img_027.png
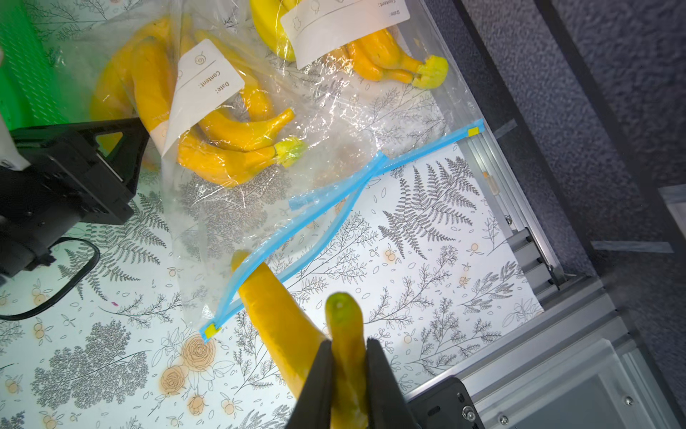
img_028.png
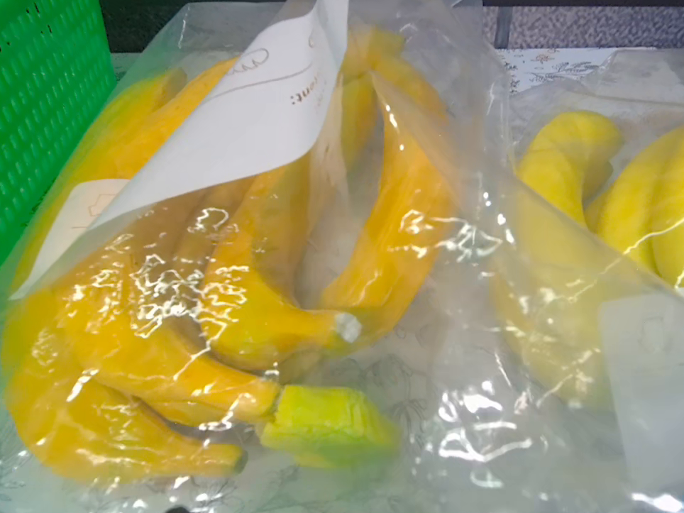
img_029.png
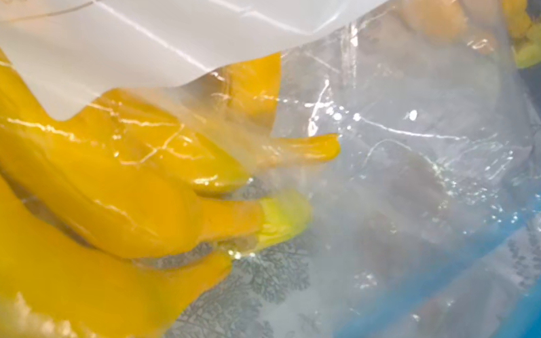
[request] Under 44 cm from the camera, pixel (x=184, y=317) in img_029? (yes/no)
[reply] Yes
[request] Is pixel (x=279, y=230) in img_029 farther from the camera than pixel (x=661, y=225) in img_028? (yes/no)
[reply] Yes
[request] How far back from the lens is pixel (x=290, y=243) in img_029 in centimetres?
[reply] 22.3
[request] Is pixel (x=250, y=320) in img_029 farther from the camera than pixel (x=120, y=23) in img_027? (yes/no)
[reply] No
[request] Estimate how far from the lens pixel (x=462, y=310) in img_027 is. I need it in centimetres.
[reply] 29.7
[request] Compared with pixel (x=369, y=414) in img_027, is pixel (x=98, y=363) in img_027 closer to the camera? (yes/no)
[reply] No
